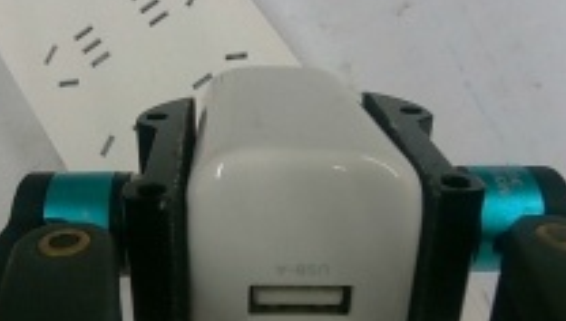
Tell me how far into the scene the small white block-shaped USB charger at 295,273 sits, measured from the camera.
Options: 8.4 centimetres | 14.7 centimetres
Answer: 8.4 centimetres
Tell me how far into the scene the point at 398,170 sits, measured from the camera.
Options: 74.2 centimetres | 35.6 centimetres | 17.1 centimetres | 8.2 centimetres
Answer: 8.2 centimetres
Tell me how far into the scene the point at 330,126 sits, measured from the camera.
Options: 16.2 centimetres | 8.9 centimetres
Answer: 8.9 centimetres
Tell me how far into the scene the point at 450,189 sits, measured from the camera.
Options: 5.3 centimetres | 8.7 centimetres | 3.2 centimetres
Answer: 8.7 centimetres
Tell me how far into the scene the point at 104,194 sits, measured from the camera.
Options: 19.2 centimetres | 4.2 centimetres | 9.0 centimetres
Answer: 9.0 centimetres
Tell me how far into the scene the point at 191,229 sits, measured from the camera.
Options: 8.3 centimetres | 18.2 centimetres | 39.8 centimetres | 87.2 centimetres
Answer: 8.3 centimetres
